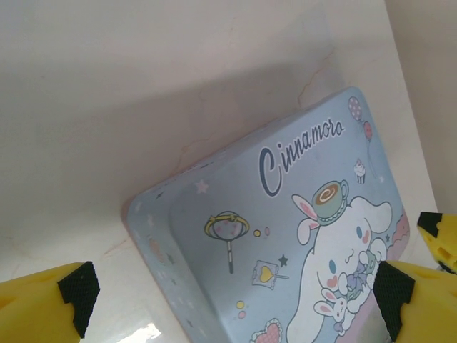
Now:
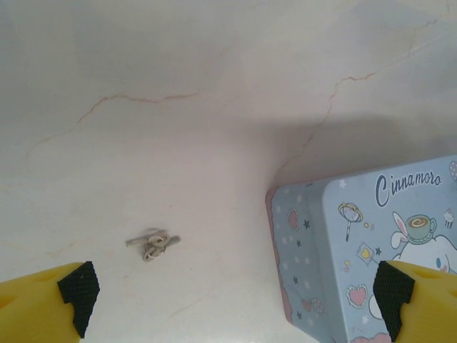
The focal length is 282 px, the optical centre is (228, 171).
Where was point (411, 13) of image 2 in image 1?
out of view
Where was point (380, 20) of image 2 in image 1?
out of view
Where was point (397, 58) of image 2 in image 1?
out of view
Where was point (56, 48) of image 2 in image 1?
out of view
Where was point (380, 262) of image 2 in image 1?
on the gripper
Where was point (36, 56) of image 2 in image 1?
out of view
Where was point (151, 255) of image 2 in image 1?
out of view
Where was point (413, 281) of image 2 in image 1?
on the gripper
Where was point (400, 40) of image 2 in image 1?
out of view
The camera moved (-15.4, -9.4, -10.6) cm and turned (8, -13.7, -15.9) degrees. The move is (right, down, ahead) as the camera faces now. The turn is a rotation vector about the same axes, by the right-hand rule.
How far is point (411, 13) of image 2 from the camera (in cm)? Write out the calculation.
In image 1: out of view, so can't triangulate
Estimated depth ≈ 37.2 cm
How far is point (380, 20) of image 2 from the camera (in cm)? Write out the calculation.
In image 1: out of view, so can't triangulate
Estimated depth ≈ 34.5 cm
